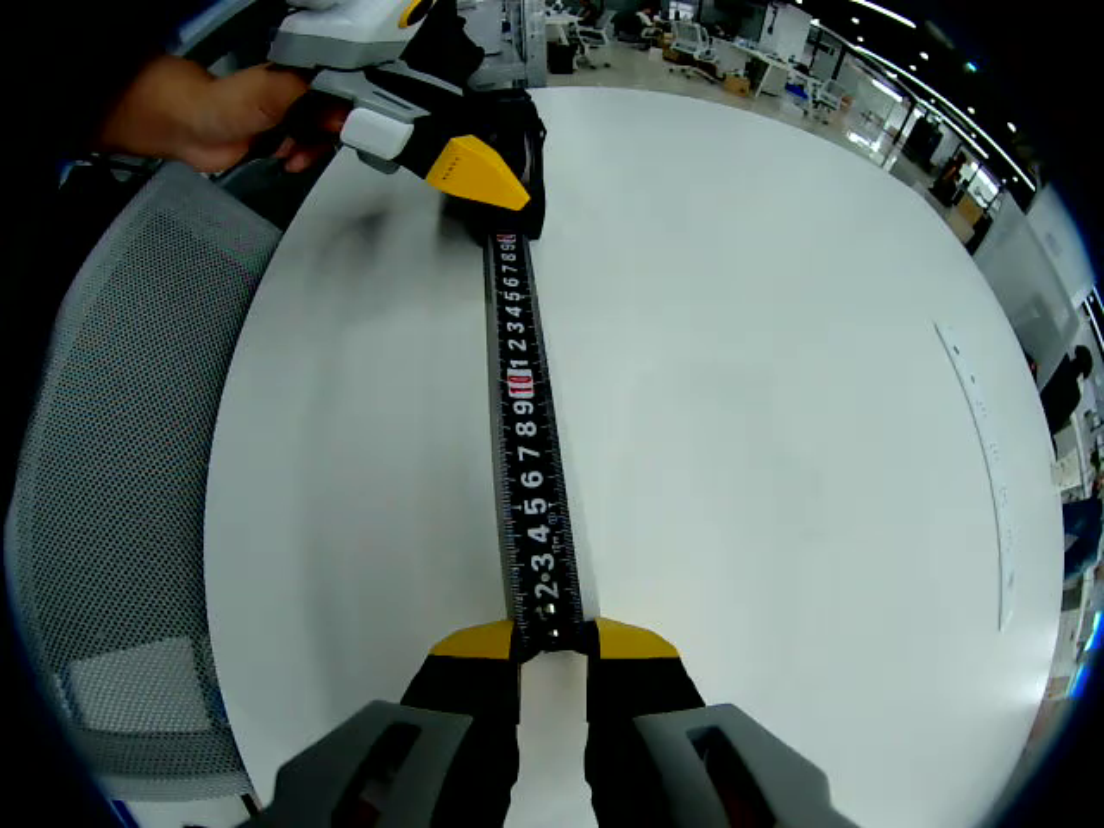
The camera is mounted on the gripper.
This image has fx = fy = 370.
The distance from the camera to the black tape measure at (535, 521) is 12 cm.
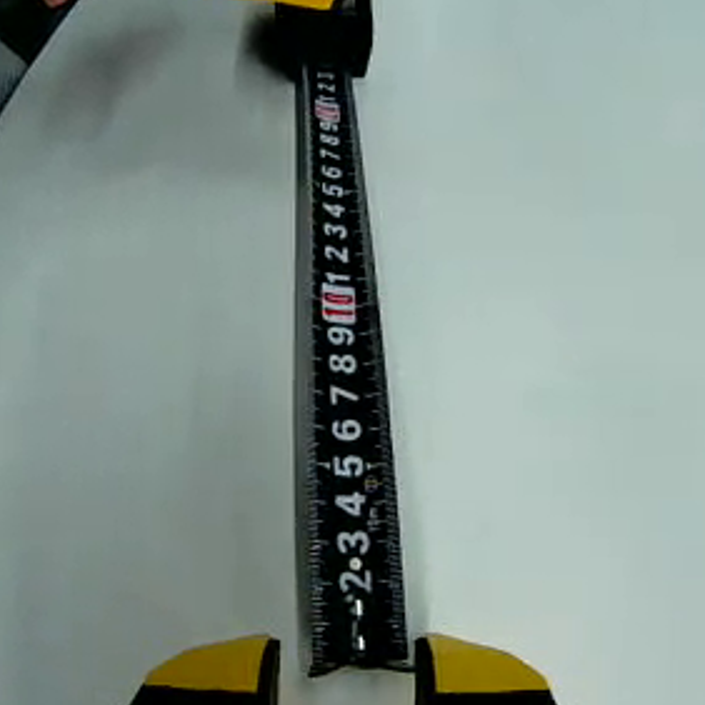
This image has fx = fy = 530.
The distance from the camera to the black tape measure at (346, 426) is 14 cm.
